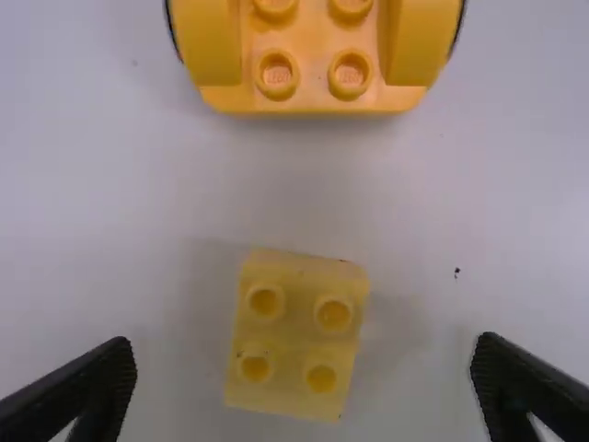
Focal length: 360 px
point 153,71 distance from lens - 99 mm
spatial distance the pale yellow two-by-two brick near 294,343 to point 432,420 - 60 mm
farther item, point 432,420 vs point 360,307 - Point 432,420
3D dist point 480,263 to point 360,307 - 43 mm
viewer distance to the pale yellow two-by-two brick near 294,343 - 90 mm
